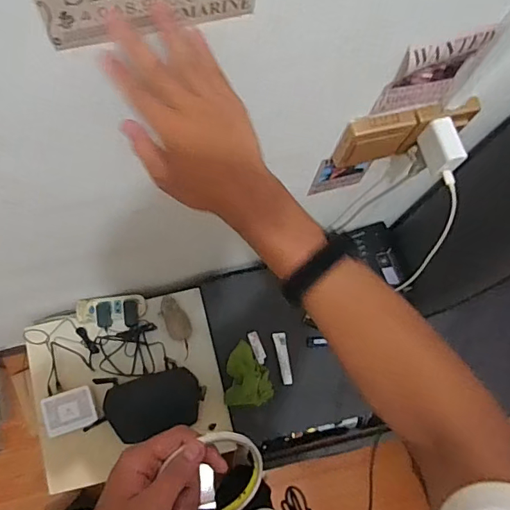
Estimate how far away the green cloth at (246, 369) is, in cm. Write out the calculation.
Opposite edges: (243, 340), (243, 407)
True size across the view ~ 15.6 cm
Size in the image = 407 - 340 = 67 px
Focal length ~ 460 px
Depth = focal length * true size / size in the image = 460 * 15.6 / 67 = 107.1 cm
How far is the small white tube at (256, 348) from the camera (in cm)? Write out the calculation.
Opposite edges: (250, 331), (264, 364)
True size across the view ~ 8.5 cm
Size in the image = sqrt((264 - 250)**2 + (364 - 331)**2) = 36 px
Depth = focal length * true size / size in the image = 460 * 8.5 / 36 = 108.6 cm
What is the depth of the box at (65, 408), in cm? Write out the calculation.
Opposite edges: (42, 419), (95, 404)
True size across the view ~ 12.9 cm
Size in the image = sqrt((95 - 42)**2 + (419 - 404)**2) = 55 px
Depth = focal length * true size / size in the image = 460 * 12.9 / 55 = 107.9 cm
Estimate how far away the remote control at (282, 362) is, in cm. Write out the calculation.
Opposite edges: (278, 332), (287, 385)
True size across the view ~ 12.8 cm
Size in the image = sqrt((287 - 278)**2 + (385 - 332)**2) = 54 px
Depth = focal length * true size / size in the image = 460 * 12.8 / 54 = 109.0 cm
